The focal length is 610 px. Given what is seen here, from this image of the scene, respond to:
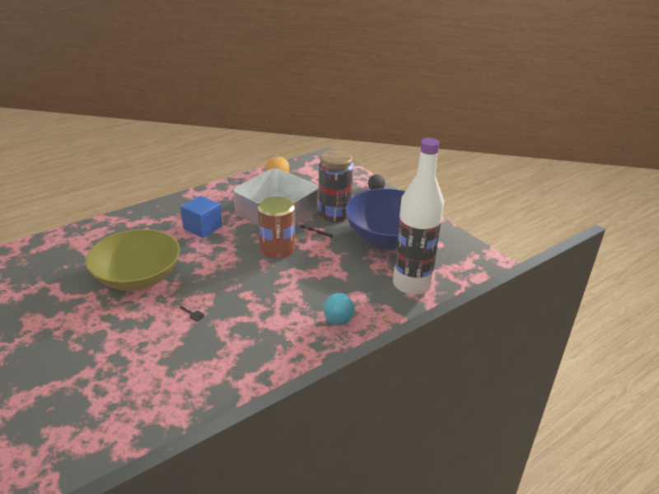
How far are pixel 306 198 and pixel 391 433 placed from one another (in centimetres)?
58.1

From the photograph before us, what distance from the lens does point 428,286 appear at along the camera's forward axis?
1.172m

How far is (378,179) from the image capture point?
146.2 cm

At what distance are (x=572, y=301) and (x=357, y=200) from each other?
1.588 feet

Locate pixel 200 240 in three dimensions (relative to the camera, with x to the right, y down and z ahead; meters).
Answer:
(-0.276, -0.015, 1.302)

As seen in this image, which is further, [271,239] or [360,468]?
[271,239]

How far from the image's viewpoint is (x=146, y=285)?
3.667 feet

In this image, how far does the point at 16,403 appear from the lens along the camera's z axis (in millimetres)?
928

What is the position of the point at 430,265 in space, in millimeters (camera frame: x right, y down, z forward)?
(189, 35, 1139)

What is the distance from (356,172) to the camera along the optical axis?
61.86 inches

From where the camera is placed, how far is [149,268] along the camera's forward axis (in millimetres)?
1207

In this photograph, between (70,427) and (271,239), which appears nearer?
(70,427)

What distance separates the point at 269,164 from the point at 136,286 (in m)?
0.519

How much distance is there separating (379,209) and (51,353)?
0.723m

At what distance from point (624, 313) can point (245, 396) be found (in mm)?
2077

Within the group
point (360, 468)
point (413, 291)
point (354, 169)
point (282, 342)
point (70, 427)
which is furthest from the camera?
point (354, 169)

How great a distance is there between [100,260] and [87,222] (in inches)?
8.05

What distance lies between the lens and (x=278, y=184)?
57.92 inches

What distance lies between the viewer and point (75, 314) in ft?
3.597

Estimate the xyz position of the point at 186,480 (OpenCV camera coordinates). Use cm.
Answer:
(-16.6, 27.2, 70.7)

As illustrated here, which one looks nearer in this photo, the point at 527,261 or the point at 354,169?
the point at 527,261

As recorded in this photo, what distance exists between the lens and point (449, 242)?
131.6 cm

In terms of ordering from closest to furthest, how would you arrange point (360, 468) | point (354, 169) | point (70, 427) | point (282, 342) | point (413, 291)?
point (70, 427) → point (360, 468) → point (282, 342) → point (413, 291) → point (354, 169)
